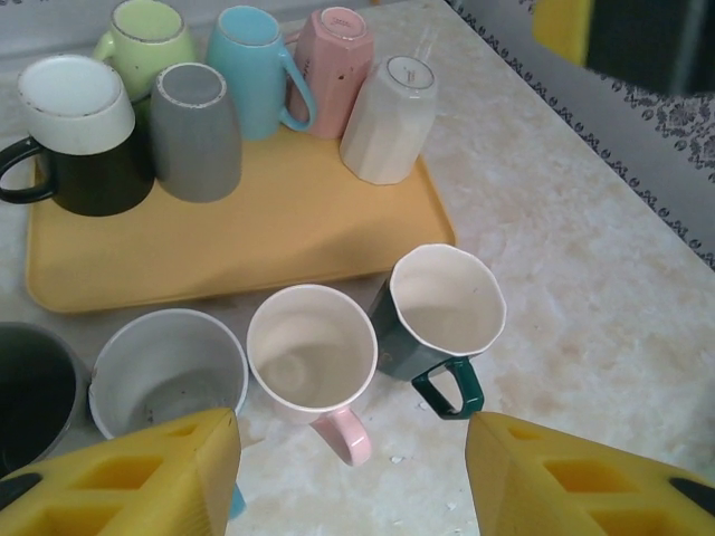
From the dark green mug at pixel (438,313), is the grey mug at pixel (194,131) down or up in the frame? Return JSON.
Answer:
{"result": "up"}
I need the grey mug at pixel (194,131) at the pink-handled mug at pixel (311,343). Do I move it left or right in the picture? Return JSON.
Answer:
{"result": "right"}
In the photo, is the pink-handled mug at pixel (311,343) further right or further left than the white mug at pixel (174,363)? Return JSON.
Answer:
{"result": "right"}
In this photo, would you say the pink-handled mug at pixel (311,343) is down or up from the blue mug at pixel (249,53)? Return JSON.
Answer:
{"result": "down"}
